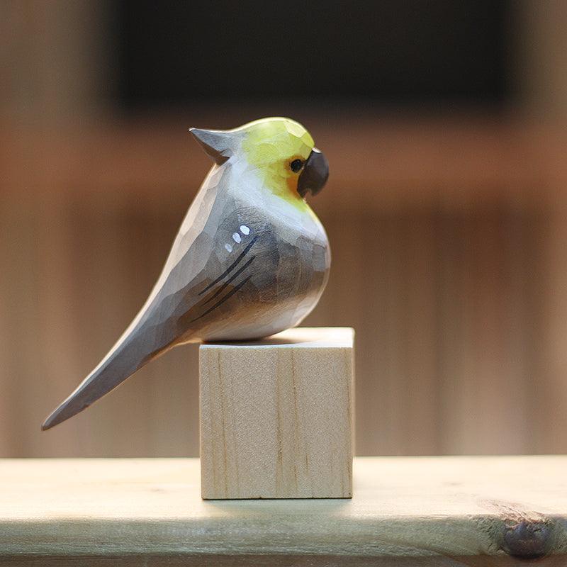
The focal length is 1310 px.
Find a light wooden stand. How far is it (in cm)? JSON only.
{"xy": [278, 416], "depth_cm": 33.0}
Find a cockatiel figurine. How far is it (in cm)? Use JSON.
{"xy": [229, 254], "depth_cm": 33.1}
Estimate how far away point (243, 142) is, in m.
0.347
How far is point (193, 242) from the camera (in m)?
0.336
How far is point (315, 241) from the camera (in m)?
0.341
